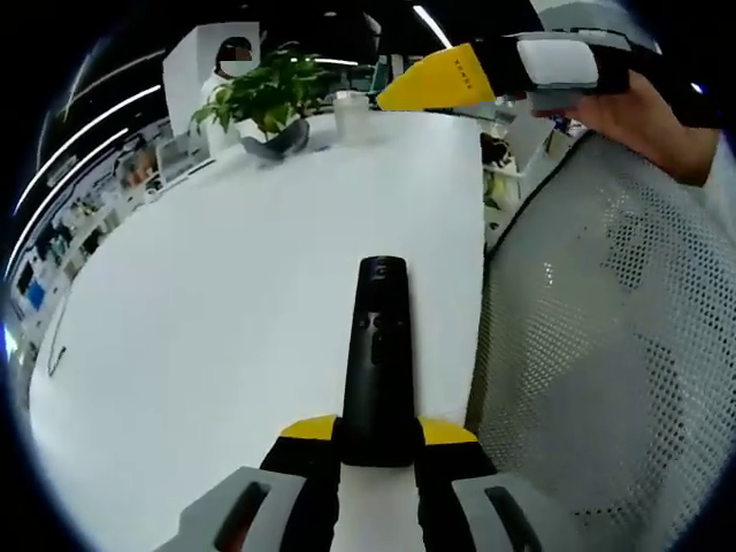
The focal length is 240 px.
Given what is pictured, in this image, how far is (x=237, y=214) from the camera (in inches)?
12.11

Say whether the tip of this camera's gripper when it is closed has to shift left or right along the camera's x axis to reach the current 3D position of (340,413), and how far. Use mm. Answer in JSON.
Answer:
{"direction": "left", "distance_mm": 21}

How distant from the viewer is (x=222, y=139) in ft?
3.49

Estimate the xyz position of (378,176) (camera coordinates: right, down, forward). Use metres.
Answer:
(-0.003, -0.188, 0.353)

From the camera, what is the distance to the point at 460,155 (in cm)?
44.3

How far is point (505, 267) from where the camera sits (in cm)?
18.5

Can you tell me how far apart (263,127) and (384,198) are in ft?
1.52

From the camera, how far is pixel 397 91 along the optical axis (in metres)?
0.09

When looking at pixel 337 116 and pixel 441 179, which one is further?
pixel 337 116

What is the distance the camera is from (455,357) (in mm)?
149

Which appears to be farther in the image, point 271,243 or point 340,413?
point 271,243

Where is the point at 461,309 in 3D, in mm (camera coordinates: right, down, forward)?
(60, 11, 174)

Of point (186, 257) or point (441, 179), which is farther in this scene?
point (441, 179)

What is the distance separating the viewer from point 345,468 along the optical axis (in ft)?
0.35

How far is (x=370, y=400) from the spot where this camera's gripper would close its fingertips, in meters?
0.01

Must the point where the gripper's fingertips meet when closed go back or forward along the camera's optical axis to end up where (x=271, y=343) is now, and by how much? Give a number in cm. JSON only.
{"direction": "forward", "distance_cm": 3.9}

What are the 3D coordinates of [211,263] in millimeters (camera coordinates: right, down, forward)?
(-197, -36, 232)

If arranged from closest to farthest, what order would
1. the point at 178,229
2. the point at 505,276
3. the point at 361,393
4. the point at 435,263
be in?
the point at 361,393 < the point at 505,276 < the point at 435,263 < the point at 178,229

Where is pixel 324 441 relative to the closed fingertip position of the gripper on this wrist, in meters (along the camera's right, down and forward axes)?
(-0.018, 0.005, -0.046)

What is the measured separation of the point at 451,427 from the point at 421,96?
0.16m

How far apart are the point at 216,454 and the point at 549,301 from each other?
0.24m

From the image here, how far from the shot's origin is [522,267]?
16.5 centimetres

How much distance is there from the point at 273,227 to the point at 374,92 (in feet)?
5.23

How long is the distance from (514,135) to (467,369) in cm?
143.3

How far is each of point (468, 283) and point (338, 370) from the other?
0.12m

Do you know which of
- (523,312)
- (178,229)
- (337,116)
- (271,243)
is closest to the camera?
(523,312)

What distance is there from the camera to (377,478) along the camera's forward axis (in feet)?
0.34
